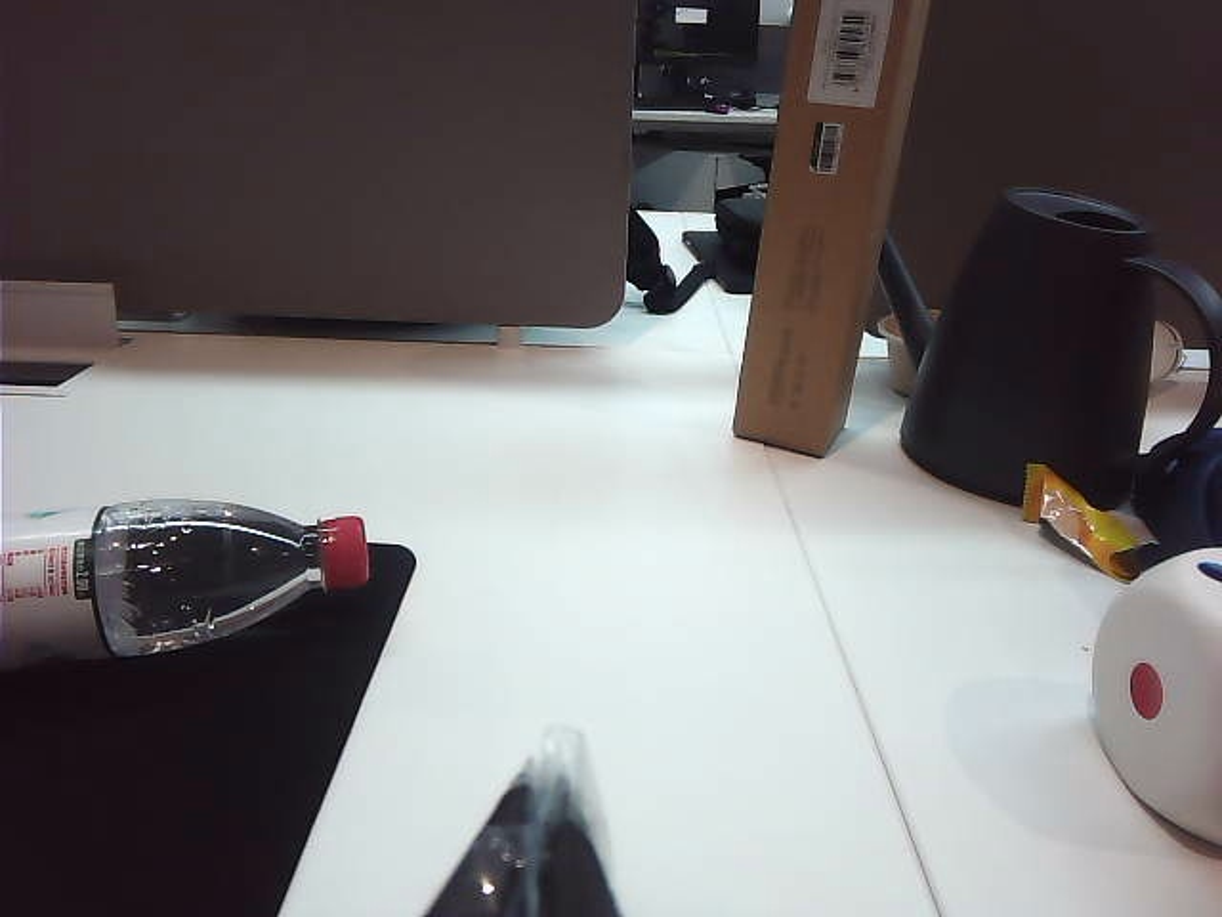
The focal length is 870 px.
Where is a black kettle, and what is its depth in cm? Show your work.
Pixel: (1032, 344)
Endpoints: (1051, 191), (1051, 465)
Apparent size = 465 - 191 = 274 px
True size ~ 16.8 cm
Depth = focal length * true size / apparent size = 870 * 16.8 / 274 = 53.3 cm
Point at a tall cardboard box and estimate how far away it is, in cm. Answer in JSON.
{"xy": [825, 211], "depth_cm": 53.3}
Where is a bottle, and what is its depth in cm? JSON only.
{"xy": [203, 574], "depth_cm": 35.6}
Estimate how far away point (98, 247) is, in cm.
73.0
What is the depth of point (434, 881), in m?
0.28
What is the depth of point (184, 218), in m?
0.72
